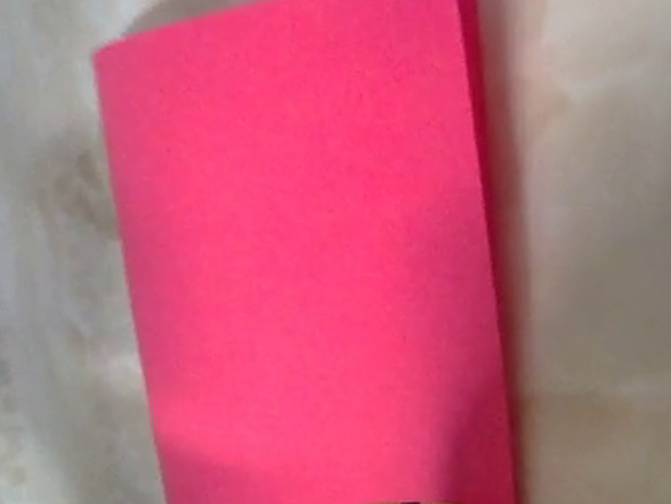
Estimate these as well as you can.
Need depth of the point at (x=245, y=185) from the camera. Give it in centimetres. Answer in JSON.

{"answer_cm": 11.6}

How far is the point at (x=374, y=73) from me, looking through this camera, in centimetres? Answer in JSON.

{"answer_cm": 9.1}

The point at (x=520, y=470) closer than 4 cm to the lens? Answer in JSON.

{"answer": false}

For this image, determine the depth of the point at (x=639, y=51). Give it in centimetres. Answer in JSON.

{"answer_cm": 6.9}

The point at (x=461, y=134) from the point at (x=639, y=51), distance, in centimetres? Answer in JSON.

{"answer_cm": 2.1}

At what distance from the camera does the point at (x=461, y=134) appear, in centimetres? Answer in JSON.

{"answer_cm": 8.3}

